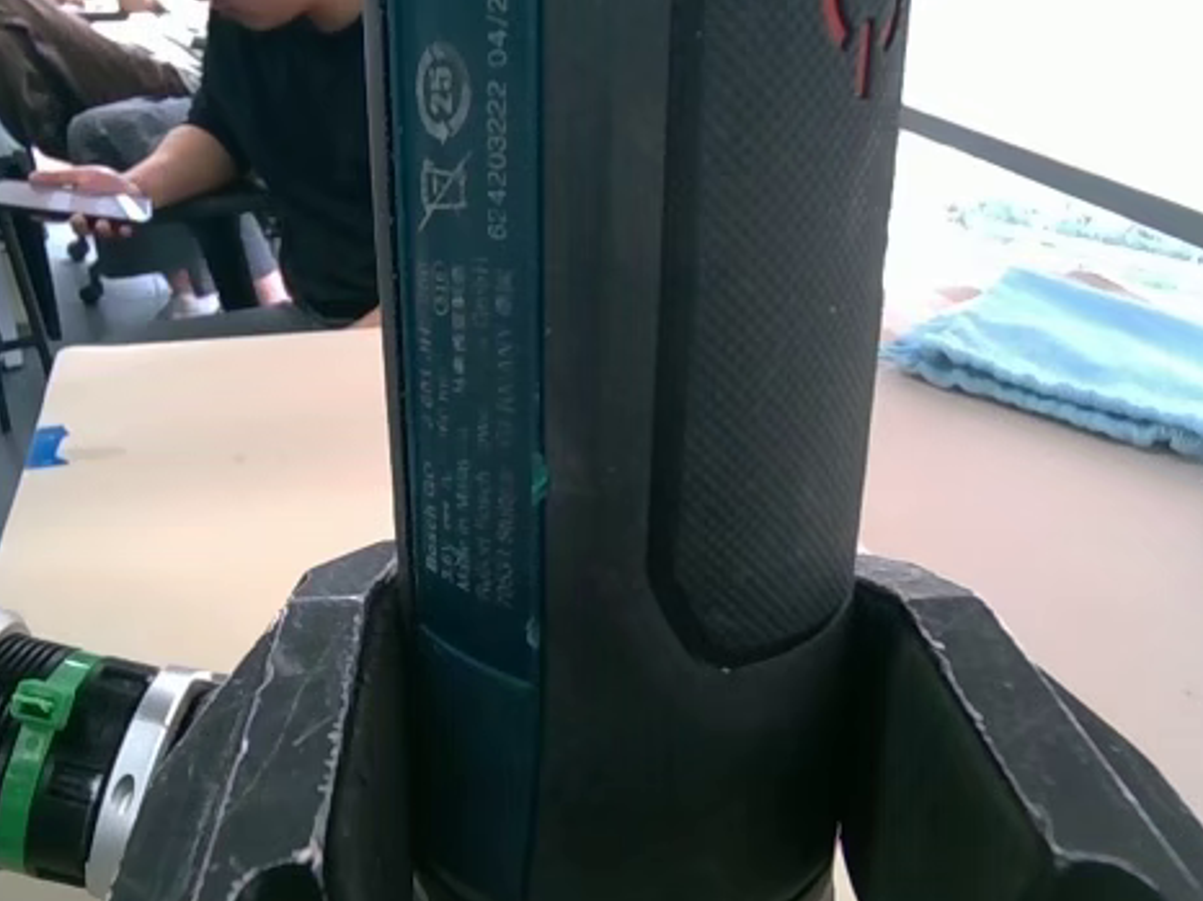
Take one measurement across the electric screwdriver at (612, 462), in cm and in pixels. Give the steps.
Real size ≈ 3.3 cm
Edge pixels: (396, 462), (863, 462)
Apparent size = 863 − 396 = 467 px
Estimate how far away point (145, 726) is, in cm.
23.8
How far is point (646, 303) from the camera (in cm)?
6.1
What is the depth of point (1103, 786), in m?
0.060
